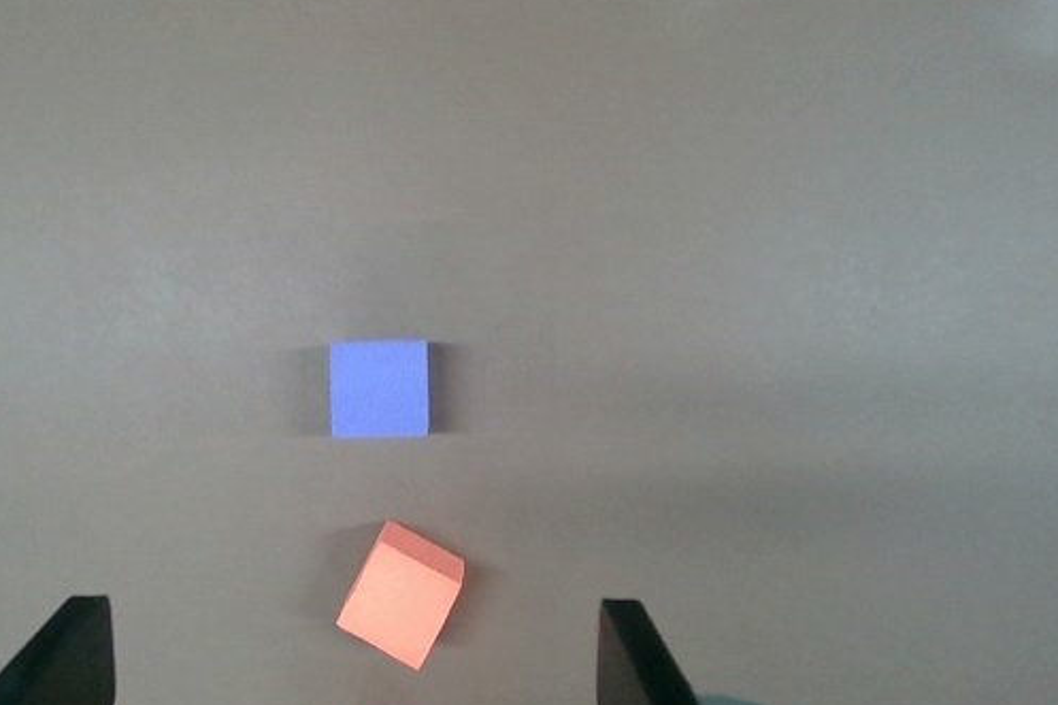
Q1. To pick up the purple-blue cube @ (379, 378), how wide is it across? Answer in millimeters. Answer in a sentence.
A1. The width across the purple-blue cube @ (379, 378) works out to 62 mm.

